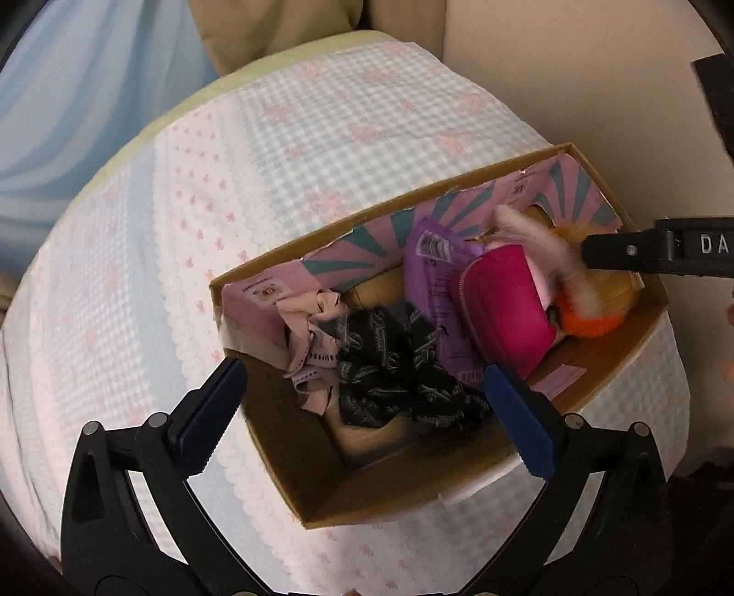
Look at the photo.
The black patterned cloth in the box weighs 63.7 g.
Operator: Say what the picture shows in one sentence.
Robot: The picture shows a gripper held over an open cardboard box of cloths, pouches and other small items on a bed.
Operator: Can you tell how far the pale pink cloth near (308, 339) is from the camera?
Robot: 18.3 cm
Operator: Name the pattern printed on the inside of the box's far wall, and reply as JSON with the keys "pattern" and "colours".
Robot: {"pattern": "sunburst stripes", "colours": ["pink", "teal"]}
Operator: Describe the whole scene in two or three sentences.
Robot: An open cardboard box sits on a bed with a pastel patterned cover, seen from above between the jaws of a gripper. Inside are a pale pink cloth, a black patterned cloth, a purple packet, a bright pink pouch and a blurry orange and brown item. Blue fabric hangs at the upper left, and part of another black device reaches in from the right.
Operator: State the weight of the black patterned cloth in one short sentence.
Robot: The black patterned cloth weighs 63.7 g.
